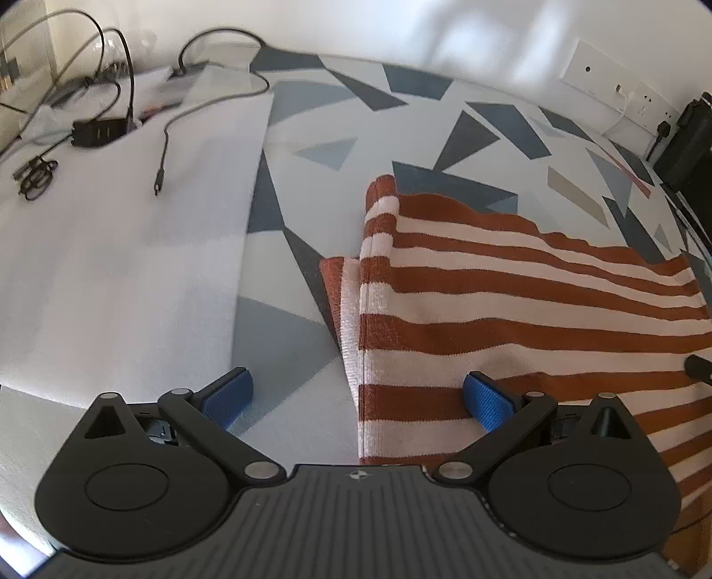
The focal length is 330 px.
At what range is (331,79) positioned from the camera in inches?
13.47

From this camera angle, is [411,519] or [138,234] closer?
[411,519]

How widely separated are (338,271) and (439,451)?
10.4 cm

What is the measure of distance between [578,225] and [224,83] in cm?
42.5

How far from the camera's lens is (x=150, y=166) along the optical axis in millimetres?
229

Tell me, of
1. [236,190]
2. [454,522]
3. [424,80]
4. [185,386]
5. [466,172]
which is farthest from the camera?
[424,80]

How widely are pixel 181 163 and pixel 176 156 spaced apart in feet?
0.049

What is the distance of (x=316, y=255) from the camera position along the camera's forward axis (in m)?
0.198

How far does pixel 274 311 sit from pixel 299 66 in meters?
0.366

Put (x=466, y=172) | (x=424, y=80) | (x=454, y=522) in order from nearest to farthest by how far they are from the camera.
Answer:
(x=454, y=522), (x=466, y=172), (x=424, y=80)

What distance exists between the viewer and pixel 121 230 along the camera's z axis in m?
0.192

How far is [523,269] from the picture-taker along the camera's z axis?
19.6 cm

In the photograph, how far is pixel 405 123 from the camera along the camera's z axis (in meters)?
0.301

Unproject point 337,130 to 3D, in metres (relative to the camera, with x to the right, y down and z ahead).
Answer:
(-0.018, -0.152, 0.276)

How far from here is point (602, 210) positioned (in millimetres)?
291

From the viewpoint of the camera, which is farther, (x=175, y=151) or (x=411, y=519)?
(x=175, y=151)

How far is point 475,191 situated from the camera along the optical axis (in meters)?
0.256

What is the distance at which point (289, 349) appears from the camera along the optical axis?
16.5 cm

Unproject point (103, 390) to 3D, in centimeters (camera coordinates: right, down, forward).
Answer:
(-14.0, 5.2, 13.7)

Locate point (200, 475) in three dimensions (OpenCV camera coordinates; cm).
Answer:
(-3.2, 3.6, 5.5)

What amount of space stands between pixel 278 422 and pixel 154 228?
15.8 centimetres

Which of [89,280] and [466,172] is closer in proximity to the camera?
[89,280]

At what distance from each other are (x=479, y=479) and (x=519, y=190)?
283 mm
